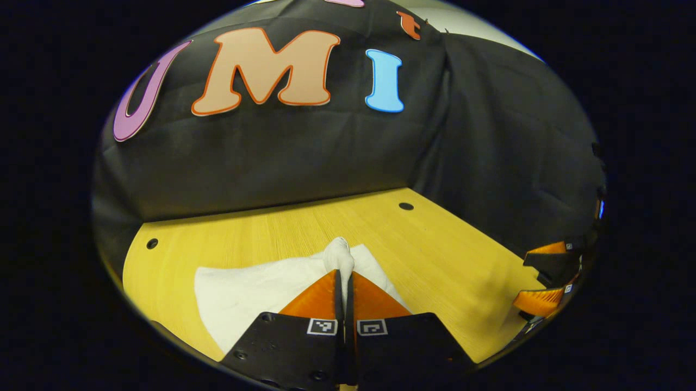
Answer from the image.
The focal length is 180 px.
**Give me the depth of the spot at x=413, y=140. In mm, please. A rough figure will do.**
around 622mm

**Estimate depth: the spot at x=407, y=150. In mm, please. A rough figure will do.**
around 630mm

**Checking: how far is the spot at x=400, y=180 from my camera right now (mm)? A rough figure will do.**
around 703mm

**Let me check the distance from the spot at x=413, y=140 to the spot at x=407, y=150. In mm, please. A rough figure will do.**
around 52mm

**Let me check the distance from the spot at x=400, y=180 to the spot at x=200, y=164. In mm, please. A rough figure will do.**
around 706mm

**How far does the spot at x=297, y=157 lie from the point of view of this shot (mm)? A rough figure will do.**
around 447mm

